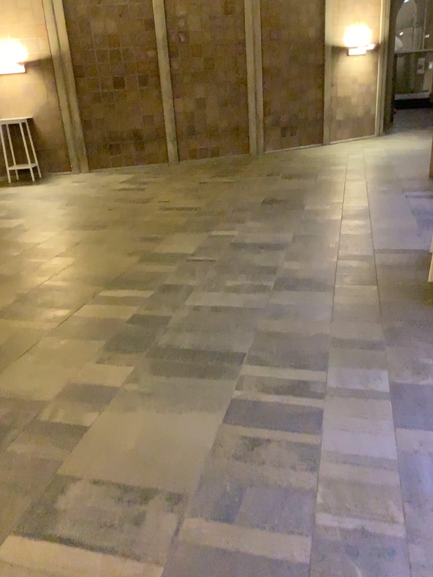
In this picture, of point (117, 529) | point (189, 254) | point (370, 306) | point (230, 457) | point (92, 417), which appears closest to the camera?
point (117, 529)

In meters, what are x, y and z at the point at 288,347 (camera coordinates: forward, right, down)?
(2.83, 0.43, 0.38)

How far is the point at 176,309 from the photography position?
3.44 meters

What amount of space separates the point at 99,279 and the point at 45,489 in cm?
237

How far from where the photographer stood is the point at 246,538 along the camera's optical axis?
1630mm

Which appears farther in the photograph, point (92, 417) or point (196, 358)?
point (196, 358)

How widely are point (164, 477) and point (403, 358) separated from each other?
149 centimetres

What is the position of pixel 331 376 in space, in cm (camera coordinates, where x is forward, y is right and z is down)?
(251, 61, 49)

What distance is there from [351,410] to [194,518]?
36.1 inches

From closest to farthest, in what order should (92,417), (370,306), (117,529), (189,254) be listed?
1. (117,529)
2. (92,417)
3. (370,306)
4. (189,254)

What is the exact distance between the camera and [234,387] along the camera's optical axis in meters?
2.48

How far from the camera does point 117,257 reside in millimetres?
4617

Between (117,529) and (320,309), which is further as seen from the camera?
(320,309)

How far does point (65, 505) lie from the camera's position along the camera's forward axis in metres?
1.82

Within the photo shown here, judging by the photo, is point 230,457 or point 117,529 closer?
point 117,529

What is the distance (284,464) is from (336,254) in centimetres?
264

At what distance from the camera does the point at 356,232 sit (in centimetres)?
482

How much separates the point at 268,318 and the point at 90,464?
1571 mm

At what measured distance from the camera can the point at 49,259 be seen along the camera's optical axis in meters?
4.70

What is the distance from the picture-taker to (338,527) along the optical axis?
1651 millimetres

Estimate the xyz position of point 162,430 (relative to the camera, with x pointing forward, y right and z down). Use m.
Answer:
(2.19, -0.24, 0.68)

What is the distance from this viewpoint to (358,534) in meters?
1.62

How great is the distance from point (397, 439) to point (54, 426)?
1.55 meters
